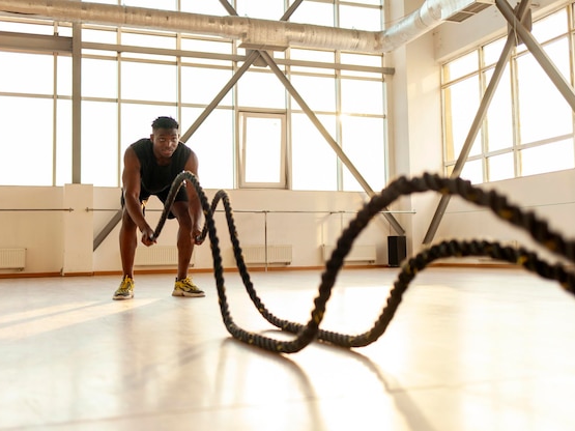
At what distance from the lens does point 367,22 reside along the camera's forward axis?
11.7 m

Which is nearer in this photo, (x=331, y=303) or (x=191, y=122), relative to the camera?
(x=331, y=303)

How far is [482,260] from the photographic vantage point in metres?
10.0

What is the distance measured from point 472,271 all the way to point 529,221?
820 centimetres

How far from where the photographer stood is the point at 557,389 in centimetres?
143

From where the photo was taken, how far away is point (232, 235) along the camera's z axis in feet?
8.66

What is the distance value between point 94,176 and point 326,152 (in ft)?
13.5

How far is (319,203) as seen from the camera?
1084 centimetres

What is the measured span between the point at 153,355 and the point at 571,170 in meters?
7.81

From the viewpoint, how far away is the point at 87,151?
32.4 feet

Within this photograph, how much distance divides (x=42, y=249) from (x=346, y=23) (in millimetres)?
6745

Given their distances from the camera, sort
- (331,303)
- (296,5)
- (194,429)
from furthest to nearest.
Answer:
1. (296,5)
2. (331,303)
3. (194,429)

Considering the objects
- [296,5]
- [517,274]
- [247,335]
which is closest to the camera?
[247,335]

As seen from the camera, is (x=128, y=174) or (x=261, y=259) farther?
(x=261, y=259)

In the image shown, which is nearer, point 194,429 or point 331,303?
point 194,429

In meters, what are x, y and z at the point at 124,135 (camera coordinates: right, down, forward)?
(-2.69, -1.33, 10.12)

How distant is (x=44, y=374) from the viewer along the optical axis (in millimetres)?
1671

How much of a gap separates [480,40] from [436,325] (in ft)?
28.6

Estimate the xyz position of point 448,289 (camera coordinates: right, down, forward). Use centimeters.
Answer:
(130, 60, 494)

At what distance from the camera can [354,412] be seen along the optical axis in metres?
1.24

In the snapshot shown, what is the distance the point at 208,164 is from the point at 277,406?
9391 millimetres

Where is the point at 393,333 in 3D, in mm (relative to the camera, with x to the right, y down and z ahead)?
(418, 464, 2406)

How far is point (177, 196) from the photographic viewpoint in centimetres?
430
